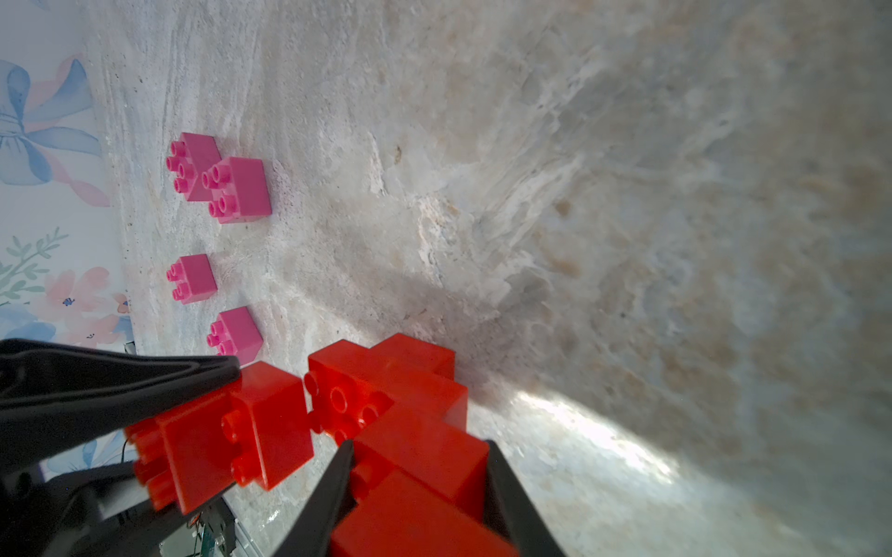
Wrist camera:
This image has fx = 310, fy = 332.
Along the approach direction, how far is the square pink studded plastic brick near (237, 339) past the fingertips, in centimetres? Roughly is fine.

12

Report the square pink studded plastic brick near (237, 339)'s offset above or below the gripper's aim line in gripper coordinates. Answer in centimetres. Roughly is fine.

down 5

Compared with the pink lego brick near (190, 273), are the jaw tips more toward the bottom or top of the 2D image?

Bottom.

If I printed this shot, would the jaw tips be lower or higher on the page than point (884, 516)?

Higher.

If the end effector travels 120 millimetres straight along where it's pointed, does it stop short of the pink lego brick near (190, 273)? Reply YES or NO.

YES.

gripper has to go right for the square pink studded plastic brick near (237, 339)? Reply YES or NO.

NO.

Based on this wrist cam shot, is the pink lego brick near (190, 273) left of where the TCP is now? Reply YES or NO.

YES.

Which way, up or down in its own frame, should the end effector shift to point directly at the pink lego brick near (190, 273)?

down

